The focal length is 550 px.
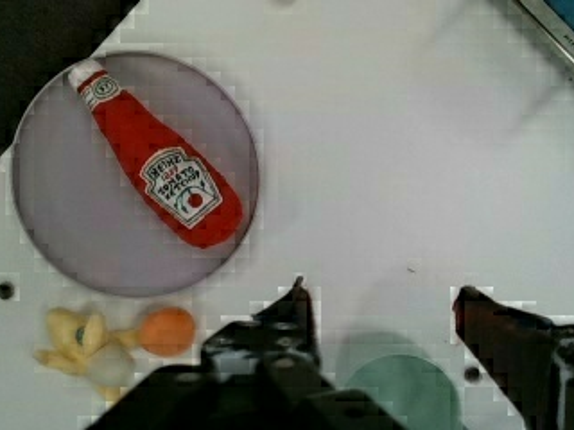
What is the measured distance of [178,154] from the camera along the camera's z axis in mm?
520

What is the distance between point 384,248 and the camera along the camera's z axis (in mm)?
585

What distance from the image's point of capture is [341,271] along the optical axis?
583mm

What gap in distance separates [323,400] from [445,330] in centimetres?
53.8

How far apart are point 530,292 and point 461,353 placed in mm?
97

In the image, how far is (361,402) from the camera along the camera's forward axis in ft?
0.28

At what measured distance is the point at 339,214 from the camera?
0.58 metres

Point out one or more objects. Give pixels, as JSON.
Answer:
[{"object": "green cup", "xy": [402, 395]}]

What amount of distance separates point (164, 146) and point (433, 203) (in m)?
0.28

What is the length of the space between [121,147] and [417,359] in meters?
0.37

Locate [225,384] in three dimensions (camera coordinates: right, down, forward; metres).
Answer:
(-0.012, 0.034, 0.110)

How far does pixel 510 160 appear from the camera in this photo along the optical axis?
0.59 m

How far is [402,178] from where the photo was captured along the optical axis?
1.915 feet

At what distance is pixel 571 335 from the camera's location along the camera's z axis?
5.08 inches

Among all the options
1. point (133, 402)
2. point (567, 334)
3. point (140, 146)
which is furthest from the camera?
point (140, 146)

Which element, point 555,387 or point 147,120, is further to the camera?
point 147,120

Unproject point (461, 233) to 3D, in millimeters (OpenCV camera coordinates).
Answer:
(186, 20, 588)

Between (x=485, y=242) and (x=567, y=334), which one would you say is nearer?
(x=567, y=334)
